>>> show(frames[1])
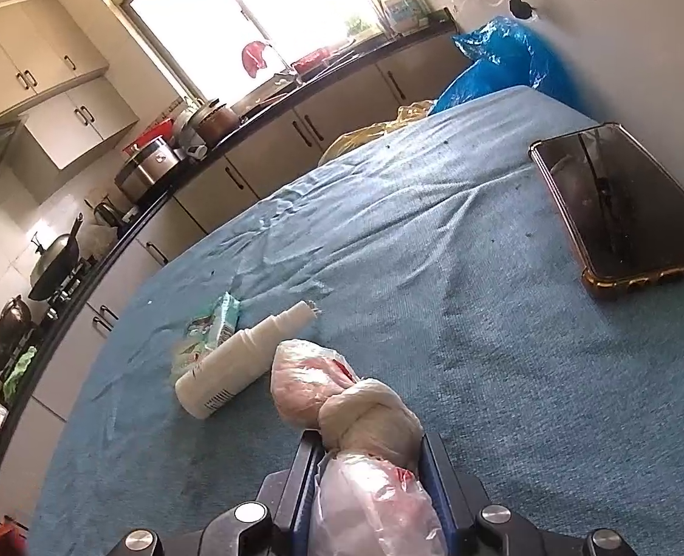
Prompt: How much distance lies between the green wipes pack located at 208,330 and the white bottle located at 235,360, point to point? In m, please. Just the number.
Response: 0.070

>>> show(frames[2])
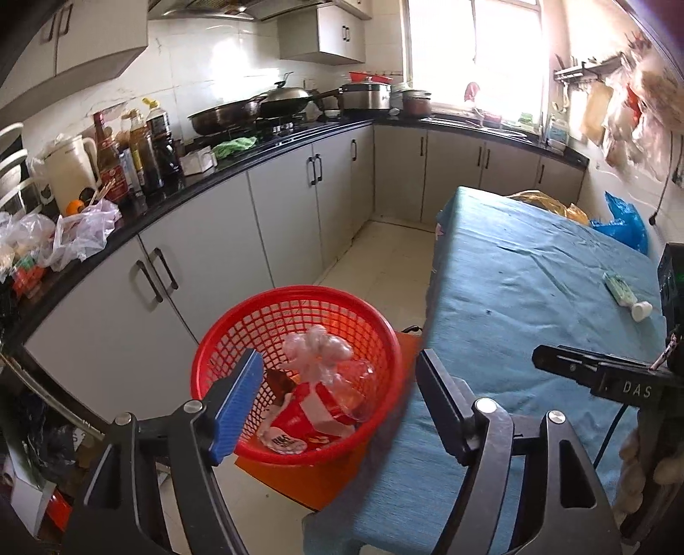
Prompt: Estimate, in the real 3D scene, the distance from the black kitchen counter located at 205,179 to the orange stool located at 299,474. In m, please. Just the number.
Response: 0.684

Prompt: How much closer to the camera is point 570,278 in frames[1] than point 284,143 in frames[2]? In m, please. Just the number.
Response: 0.685

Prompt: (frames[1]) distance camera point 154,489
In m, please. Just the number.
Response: 0.200

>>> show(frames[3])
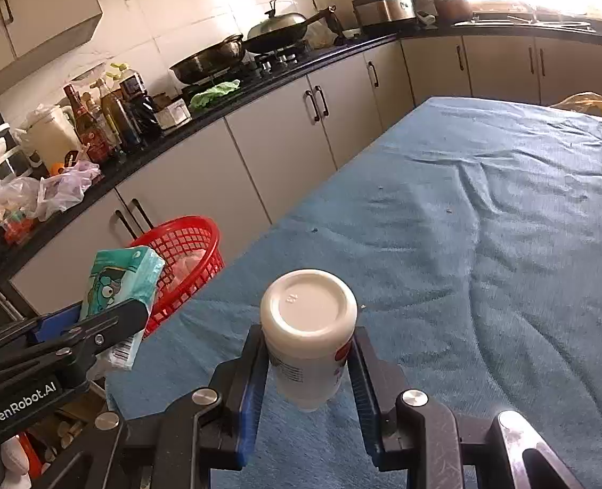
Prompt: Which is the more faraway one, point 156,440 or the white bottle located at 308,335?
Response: white bottle located at 308,335

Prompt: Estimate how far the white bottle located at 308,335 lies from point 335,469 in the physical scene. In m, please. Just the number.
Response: 0.121

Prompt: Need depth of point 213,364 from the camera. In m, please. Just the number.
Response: 0.243

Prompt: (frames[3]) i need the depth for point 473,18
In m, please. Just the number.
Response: 1.385

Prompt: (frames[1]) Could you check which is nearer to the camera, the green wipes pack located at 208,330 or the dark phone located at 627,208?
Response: dark phone

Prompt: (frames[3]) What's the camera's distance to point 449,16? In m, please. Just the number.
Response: 1.406

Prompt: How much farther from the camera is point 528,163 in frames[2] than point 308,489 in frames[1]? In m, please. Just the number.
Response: 1.085

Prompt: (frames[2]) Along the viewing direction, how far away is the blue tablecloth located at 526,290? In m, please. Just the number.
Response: 0.298

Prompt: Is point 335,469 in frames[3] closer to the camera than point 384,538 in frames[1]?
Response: no

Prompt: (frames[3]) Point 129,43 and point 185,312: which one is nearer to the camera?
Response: point 185,312

